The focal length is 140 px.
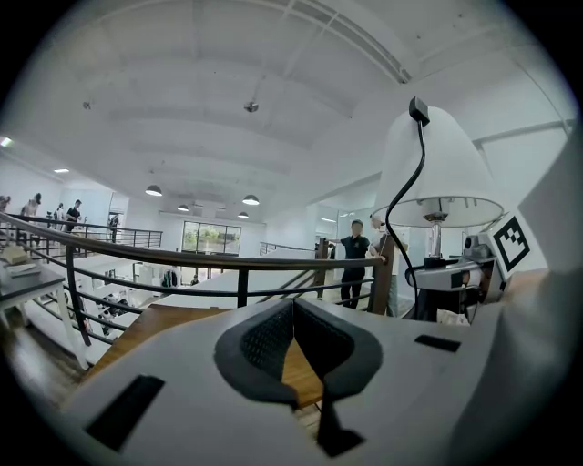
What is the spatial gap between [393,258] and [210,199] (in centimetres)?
713.8

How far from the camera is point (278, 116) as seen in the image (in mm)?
2499

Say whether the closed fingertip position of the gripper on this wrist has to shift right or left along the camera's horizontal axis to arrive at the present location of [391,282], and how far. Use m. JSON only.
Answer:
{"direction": "right", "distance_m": 1.343}

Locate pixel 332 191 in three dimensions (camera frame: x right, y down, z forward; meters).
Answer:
(0.785, -0.838, 2.620)

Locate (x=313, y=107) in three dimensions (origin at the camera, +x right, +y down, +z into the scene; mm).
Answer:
(431, -2567, 2206)

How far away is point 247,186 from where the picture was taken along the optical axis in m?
5.29

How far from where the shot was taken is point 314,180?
10.460 ft

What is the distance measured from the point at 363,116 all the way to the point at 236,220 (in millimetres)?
6381

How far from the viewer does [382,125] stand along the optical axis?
1.55 m

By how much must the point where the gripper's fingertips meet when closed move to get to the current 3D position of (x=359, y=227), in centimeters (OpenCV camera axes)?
(102.7, -13.9, 190.1)

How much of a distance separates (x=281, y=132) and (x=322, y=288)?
11.837 ft

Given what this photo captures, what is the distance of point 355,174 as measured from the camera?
2053 mm

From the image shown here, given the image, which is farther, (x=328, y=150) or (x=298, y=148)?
(x=298, y=148)

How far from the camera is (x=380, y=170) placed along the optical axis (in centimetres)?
163.7

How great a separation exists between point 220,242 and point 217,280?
192.18 inches

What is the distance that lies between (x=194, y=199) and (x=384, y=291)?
25.128ft

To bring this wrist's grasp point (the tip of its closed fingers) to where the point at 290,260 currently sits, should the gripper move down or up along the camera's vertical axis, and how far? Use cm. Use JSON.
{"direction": "down", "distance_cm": 14.3}

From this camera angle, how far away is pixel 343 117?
2.21 m

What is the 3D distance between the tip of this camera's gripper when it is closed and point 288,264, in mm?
862

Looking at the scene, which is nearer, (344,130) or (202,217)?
(344,130)

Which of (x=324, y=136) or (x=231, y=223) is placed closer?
(x=324, y=136)

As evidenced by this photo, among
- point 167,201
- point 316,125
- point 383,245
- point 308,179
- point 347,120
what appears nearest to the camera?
point 383,245

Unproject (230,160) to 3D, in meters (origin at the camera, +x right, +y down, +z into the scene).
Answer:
(-2.054, -2.400, 3.981)

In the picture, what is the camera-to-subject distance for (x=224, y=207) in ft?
20.54

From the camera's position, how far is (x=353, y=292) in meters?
1.94

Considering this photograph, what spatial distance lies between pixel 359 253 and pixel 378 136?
6.087 ft

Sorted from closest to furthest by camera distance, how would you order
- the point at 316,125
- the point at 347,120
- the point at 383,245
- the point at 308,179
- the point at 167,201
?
1. the point at 383,245
2. the point at 347,120
3. the point at 316,125
4. the point at 308,179
5. the point at 167,201
